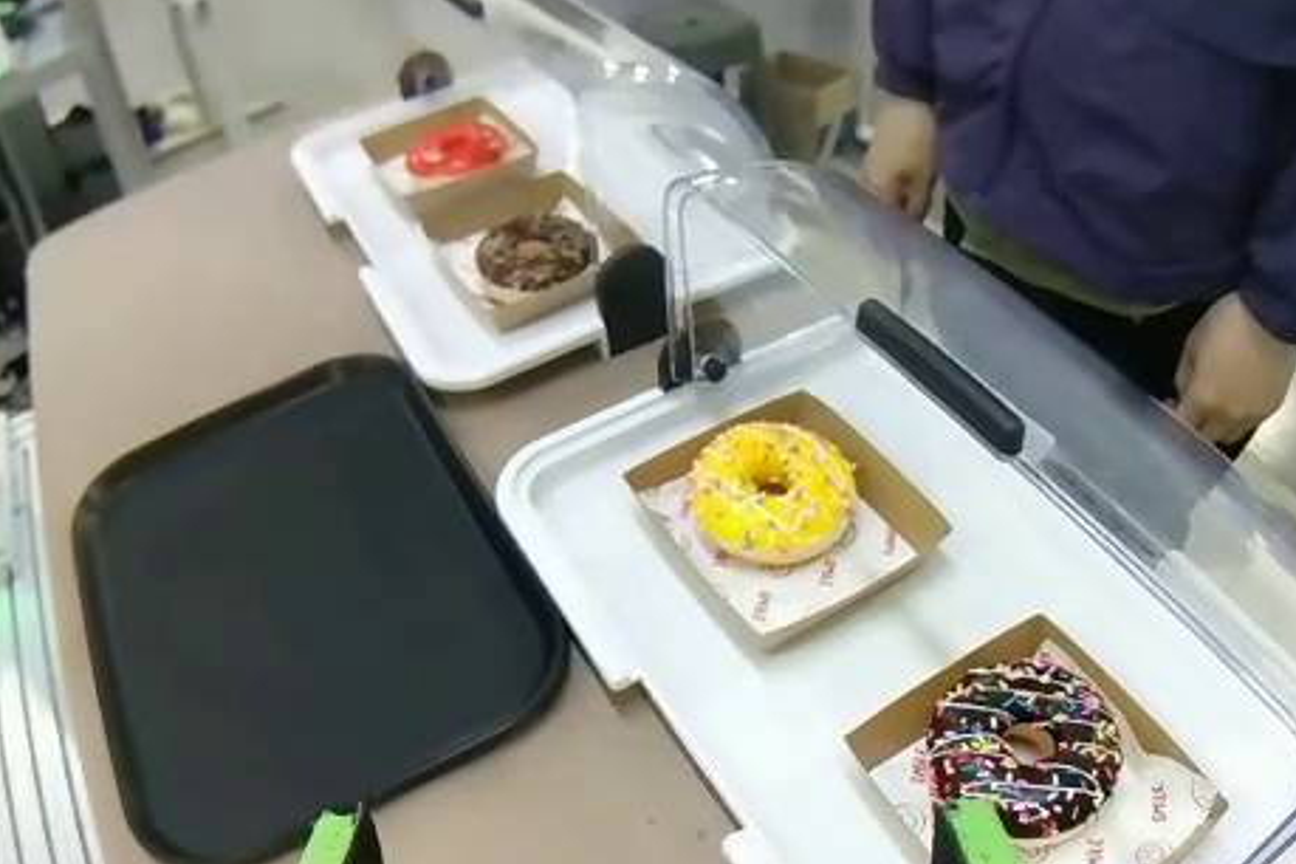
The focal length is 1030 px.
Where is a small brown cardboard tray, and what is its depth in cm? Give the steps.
Location: (772, 605)
Edge pixels: (685, 569), (882, 458)
Span in pixels = sqrt((882 - 685)**2 + (569 - 458)**2) = 226 px
Actual span ~ 12.9 cm
Depth = focal length * actual span / span in pixels = 1030 * 12.9 / 226 = 58.8 cm
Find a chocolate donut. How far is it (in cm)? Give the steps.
Location: (535, 252)
Edge pixels: (479, 270), (588, 234)
Span in pixels = sqrt((588 - 479)**2 + (270 - 234)**2) = 115 px
Actual span ~ 8.8 cm
Depth = focal length * actual span / span in pixels = 1030 * 8.8 / 115 = 78.8 cm
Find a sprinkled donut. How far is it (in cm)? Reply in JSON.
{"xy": [1043, 704], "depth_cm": 46.5}
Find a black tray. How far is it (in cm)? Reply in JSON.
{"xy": [320, 625], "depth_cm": 58.1}
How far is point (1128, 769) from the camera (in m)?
0.446
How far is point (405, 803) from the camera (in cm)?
52.9
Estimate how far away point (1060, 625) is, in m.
0.506
